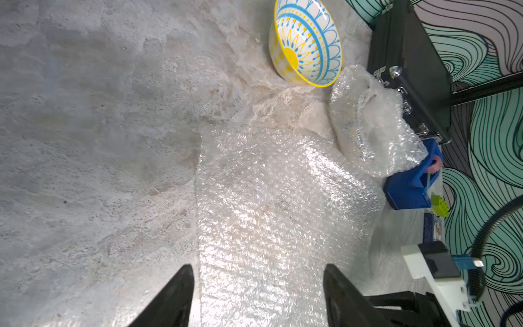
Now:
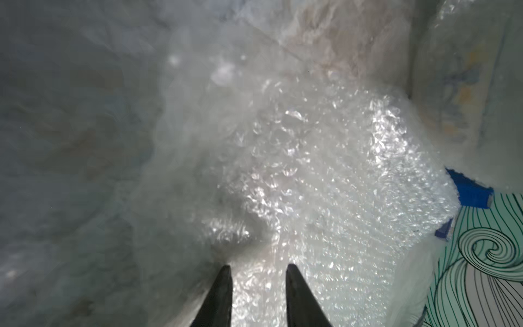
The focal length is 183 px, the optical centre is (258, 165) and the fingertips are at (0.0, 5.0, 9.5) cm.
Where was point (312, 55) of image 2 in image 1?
[265, 125]
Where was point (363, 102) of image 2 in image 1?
[294, 141]
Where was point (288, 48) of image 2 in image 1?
[253, 125]
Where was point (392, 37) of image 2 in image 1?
[312, 110]
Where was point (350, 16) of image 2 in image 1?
[283, 108]
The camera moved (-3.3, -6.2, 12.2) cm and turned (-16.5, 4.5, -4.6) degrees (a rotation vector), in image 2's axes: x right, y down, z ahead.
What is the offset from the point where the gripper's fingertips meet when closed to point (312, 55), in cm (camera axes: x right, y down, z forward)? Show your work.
Match in image 1: (265, 125)
Lens distortion: small
Corrected for the turn = (265, 125) rotated by (16.5, -4.5, 4.6) degrees = (256, 65)
Parallax in x = 256 - 312 = -56 px
Pixels from centre = 256 - 258 = -2 px
Depth = (focal length * move right - pixels from centre * move ahead) / parallax = (183 * (-3.3) - (-2) * 12.2) / (-56) = (-603.9 - (-24.4)) / (-56) = -579.5 / (-56) = 10.3 cm
Right of the camera: about 3.1 cm
Down from the camera: about -5.7 cm
Offset = (right, down, depth) - fingertips = (3.1, -5.7, 10.3) - (0.0, 5.0, 9.5) = (3.1, -10.7, 0.8) cm
Between the fingers? no
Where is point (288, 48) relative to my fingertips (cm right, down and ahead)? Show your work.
Match in image 1: (253, 125)
Lens distortion: small
Corrected for the turn = (253, 125) rotated by (16.5, -4.5, 4.6) degrees = (243, 63)
Parallax in x = 243 - 288 = -45 px
Pixels from centre = 243 - 258 = -15 px
Depth = (focal length * move right - pixels from centre * move ahead) / parallax = (183 * (-3.3) - (-15) * 12.2) / (-45) = (-603.9 - (-183)) / (-45) = -420.9 / (-45) = 9.4 cm
Right of the camera: about 1.5 cm
Down from the camera: about -5.6 cm
Offset = (right, down, depth) - fingertips = (1.5, -5.6, 9.4) - (0.0, 5.0, 9.5) = (1.5, -10.6, -0.1) cm
Between the fingers? no
